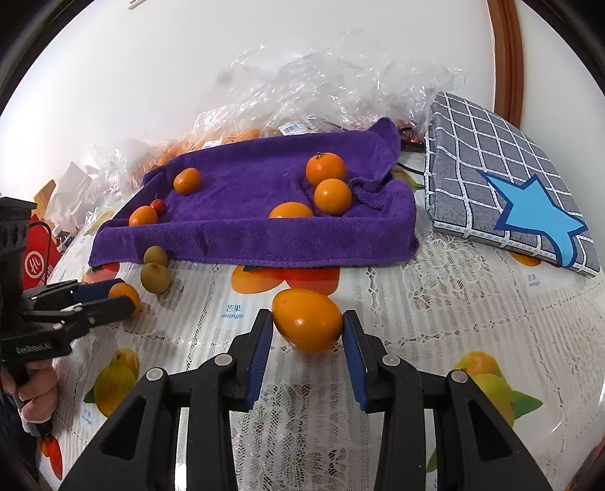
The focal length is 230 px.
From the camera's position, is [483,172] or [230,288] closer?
[230,288]

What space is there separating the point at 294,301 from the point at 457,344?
0.104m

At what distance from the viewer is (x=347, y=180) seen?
250 mm

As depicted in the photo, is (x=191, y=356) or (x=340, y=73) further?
(x=340, y=73)

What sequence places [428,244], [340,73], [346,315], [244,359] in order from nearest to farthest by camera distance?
[244,359] < [346,315] < [428,244] < [340,73]

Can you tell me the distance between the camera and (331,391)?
0.364 feet

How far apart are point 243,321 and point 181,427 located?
8.6 centimetres

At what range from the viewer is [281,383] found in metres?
0.117

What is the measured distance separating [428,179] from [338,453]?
244mm

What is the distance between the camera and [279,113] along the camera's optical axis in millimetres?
357

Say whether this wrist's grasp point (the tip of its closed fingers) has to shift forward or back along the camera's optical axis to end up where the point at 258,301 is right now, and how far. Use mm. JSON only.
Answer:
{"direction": "forward", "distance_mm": 30}

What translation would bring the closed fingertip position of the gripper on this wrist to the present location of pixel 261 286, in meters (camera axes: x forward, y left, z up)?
(0.038, 0.035, 0.015)

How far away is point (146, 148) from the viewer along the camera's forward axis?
35.5cm

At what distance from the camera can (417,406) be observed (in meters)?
0.053

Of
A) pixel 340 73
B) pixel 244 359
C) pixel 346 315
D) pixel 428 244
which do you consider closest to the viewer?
pixel 244 359

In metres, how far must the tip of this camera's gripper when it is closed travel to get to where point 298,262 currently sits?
0.052

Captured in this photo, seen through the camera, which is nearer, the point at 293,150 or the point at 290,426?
the point at 290,426

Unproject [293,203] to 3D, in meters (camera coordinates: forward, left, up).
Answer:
(0.183, 0.011, 0.043)

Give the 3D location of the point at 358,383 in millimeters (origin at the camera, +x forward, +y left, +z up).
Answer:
(76, -19, -47)

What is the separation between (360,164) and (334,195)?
4.48 inches

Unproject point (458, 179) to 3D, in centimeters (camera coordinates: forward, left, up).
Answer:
(20.7, -16.6, 8.5)

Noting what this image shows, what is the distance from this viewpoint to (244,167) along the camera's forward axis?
32.4 cm

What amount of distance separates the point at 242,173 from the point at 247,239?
0.180 meters

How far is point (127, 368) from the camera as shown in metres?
0.123

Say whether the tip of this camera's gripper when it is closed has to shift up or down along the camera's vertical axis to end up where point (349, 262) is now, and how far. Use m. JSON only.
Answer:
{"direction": "up", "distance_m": 0.033}

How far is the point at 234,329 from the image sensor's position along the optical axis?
0.146 meters
